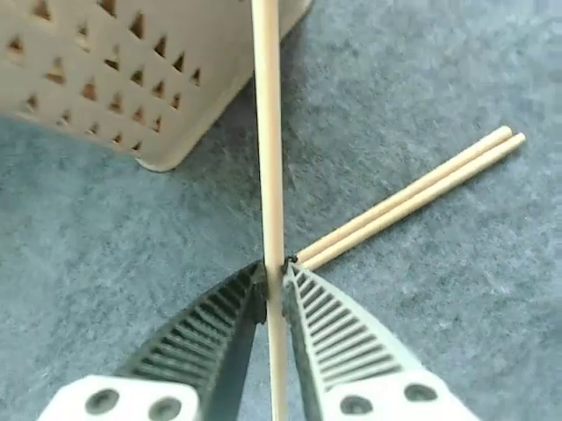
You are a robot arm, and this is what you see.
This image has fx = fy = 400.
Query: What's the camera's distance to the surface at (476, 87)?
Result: Its depth is about 0.192 meters.
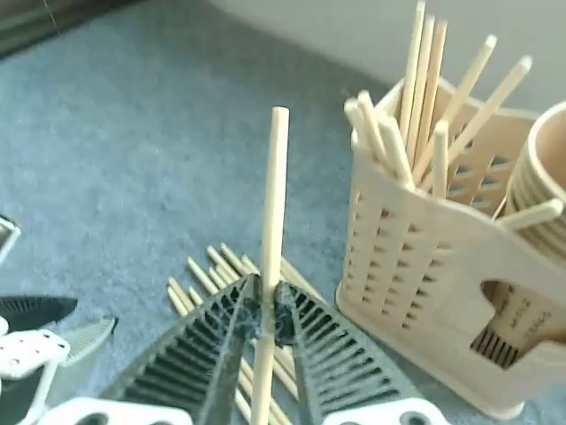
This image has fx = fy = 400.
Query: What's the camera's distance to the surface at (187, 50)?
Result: Its depth is about 0.554 meters.
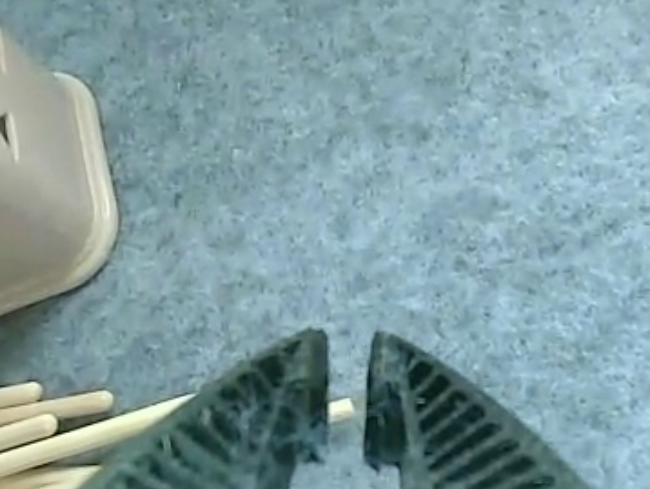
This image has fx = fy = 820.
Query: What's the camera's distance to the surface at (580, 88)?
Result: Its depth is about 0.214 meters.
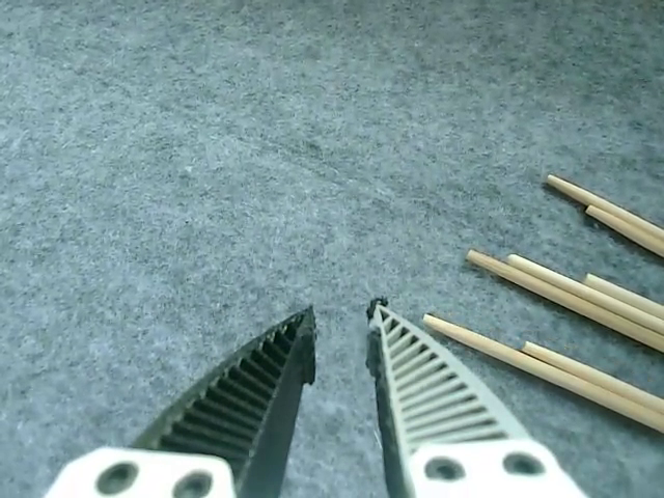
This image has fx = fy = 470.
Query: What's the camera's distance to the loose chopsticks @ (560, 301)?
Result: Its depth is about 0.182 meters.
